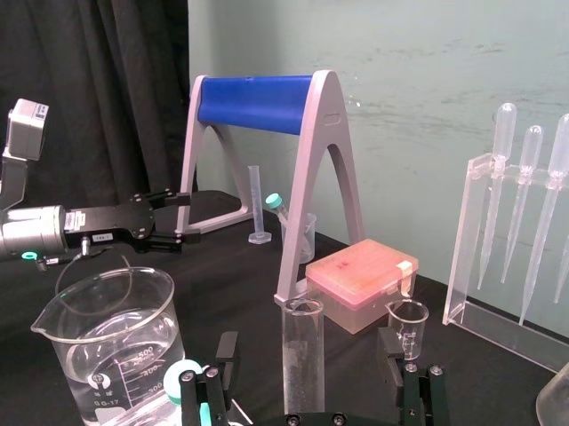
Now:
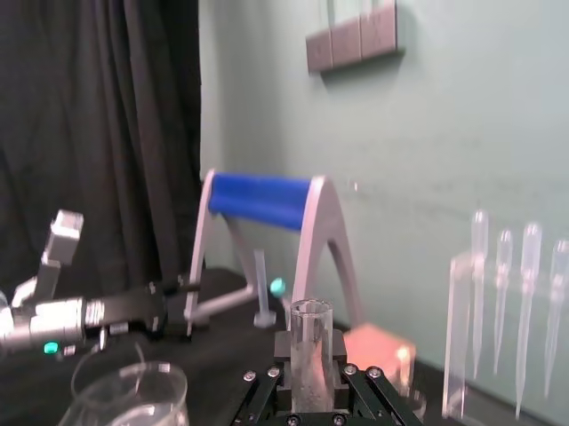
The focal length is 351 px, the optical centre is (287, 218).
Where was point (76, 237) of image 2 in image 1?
[39, 127]
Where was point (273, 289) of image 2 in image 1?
[268, 201]
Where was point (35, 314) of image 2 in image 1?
[7, 220]
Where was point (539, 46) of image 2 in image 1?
out of view
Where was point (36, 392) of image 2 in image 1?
[24, 305]
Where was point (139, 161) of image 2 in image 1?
[120, 74]
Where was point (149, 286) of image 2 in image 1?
[134, 197]
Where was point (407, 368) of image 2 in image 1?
[408, 280]
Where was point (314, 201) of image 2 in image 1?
[315, 97]
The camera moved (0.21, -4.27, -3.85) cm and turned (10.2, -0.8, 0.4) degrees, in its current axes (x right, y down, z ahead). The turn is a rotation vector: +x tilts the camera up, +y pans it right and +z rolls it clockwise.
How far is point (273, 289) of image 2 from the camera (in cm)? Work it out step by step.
In image 1: (268, 201)
Lens distortion: small
With the camera's turn undone = (268, 201) rotated by (-10.2, 0.8, -0.4) degrees = (273, 264)
Shift in y = 264 - 289 = -25 px
Pixels from centre = 264 - 218 = 46 px
Depth = (focal length * move down - pixels from centre * move ahead) / shift = (351 * (-4.27) - 46 * (-3.85)) / (-25) = (-1498.77 - (-177.1)) / (-25) = -1321.67 / (-25) = 52.9 cm
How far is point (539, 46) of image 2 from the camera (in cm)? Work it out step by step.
In image 1: out of view, so can't triangulate
Depth: about 54.6 cm
